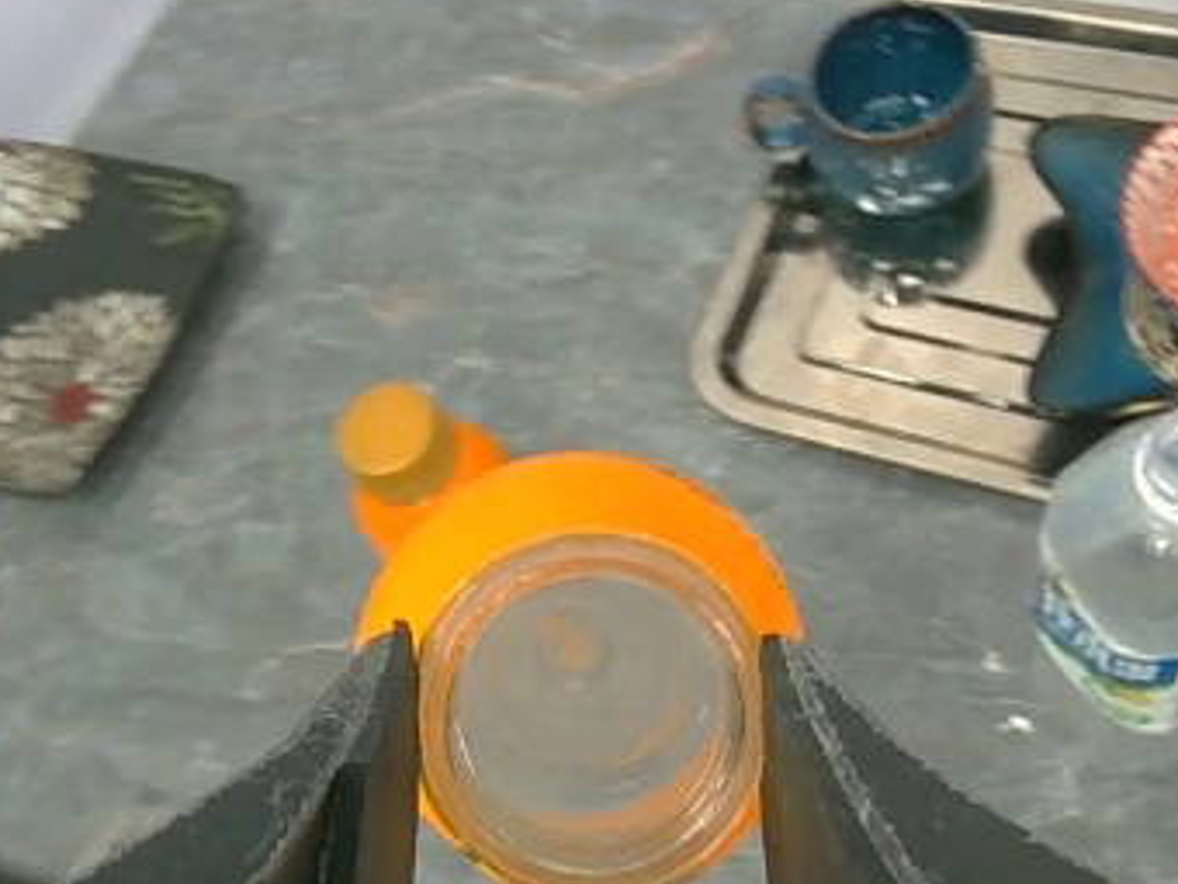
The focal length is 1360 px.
Does the blue mug sit sideways between the orange-liquid bottle near (400, 445) and the image's left edge?
(a) yes
(b) no
=> (b)
Would it be wrong to deny that the blue mug is to the right of the orange-liquid bottle near (400, 445), from the camera's perspective?
(a) no
(b) yes
=> (b)
Cutting away the image from the top down, is the orange-liquid bottle near (400, 445) gone before the blue mug?
(a) no
(b) yes
=> (a)
